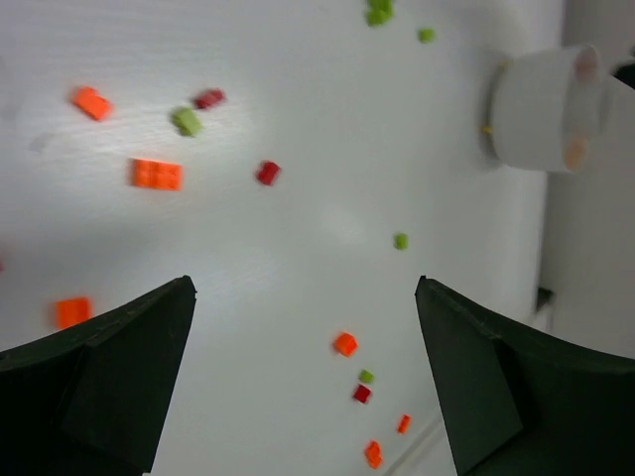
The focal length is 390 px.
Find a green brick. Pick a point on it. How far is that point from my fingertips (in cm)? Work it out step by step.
Where the fingertips would meet: pixel (303, 286), depth ≈ 14.9 cm
Green brick: pixel (184, 118), depth ≈ 23.5 cm
Forward = object depth − fingertip depth = 23.5 − 14.9 = 8.6 cm
Right of the fingertips ≈ -7.7 cm
Down from the fingertips ≈ -9.1 cm
Distance = √(forward² + right² + down²) = √(8.6² + (-7.7)² + (-9.1)²) = 14.7 cm
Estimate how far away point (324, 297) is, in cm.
35.9
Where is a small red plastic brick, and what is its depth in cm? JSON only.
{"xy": [362, 394], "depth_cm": 41.9}
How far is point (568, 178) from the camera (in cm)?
73.6
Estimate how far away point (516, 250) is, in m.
0.669
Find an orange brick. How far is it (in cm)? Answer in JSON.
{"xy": [71, 311], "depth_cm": 21.5}
